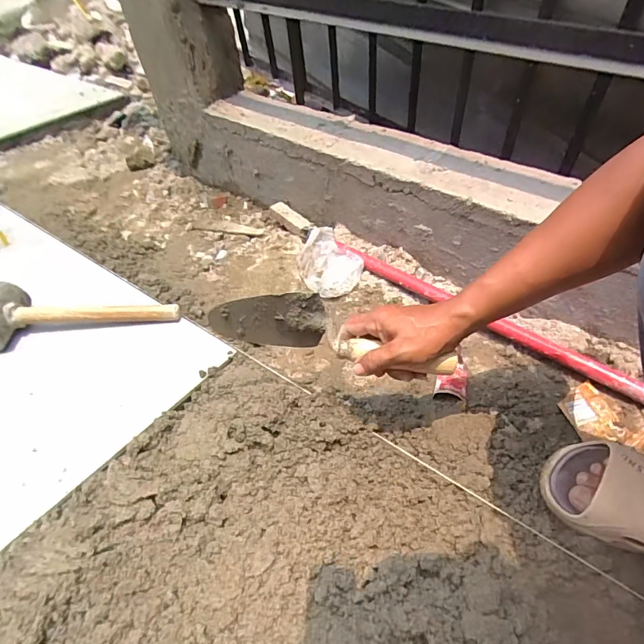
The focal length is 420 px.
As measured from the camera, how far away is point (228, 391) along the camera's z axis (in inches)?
23.14

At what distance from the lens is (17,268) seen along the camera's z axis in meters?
0.793

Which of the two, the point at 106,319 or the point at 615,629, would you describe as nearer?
the point at 615,629

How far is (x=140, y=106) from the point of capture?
1.229m

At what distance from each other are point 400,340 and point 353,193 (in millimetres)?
417

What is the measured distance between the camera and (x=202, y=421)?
55.9cm

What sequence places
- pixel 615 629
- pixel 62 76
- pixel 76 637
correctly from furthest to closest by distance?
pixel 62 76 → pixel 76 637 → pixel 615 629

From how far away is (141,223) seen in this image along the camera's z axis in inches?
37.59

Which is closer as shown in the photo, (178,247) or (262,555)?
(262,555)

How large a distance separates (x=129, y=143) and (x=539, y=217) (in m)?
0.988

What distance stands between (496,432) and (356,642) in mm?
306

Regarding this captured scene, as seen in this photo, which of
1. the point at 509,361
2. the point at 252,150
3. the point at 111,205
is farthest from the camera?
the point at 111,205

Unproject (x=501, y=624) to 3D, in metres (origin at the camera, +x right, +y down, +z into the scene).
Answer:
(0.171, 0.288, 0.365)

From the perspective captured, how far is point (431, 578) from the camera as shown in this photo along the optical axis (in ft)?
1.378

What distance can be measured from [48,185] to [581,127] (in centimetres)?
121.5

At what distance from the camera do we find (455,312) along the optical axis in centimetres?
40.5

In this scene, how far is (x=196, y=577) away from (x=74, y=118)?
1.212 m

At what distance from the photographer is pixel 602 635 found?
1.222ft

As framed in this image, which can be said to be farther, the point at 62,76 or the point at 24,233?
the point at 62,76

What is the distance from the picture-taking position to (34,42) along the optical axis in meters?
1.436

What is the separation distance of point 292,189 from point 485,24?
41.2cm

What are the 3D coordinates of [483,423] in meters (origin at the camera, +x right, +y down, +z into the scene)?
(0.222, 0.140, 0.548)

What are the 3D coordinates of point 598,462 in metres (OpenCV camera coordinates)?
(0.318, 0.162, 0.447)
